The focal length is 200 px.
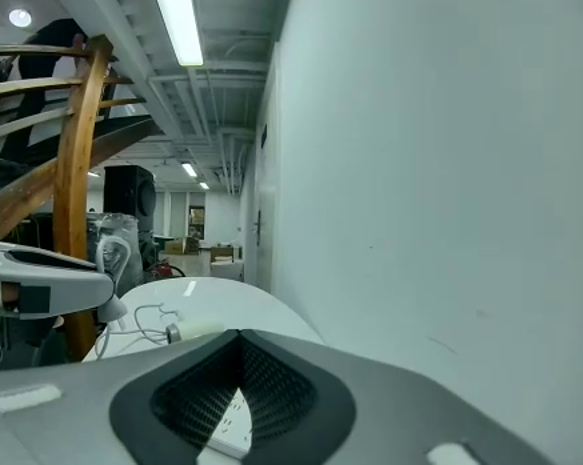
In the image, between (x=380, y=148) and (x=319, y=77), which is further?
(x=319, y=77)

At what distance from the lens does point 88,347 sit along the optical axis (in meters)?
0.789

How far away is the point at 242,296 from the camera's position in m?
0.712

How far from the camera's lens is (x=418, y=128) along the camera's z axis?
0.242m

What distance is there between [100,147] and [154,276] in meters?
1.429

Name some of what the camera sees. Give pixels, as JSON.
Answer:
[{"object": "strip", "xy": [234, 424]}]

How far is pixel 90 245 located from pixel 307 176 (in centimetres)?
158.4

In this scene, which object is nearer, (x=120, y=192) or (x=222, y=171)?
(x=120, y=192)

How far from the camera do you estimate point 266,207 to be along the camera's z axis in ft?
4.775

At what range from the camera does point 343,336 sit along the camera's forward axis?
0.401 m

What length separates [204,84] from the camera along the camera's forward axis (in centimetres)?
144.4

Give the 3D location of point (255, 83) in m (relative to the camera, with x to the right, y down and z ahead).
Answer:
(-0.253, -1.308, 1.529)

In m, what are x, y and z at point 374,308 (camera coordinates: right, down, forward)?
(0.139, 0.122, 0.324)

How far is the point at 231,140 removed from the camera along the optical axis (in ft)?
8.329

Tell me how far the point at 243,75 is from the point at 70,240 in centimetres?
176.2

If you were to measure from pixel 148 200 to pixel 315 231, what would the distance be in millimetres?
2470

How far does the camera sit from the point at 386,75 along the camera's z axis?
278 millimetres

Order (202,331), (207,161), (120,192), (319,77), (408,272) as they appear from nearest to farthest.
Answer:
(408,272)
(202,331)
(319,77)
(120,192)
(207,161)
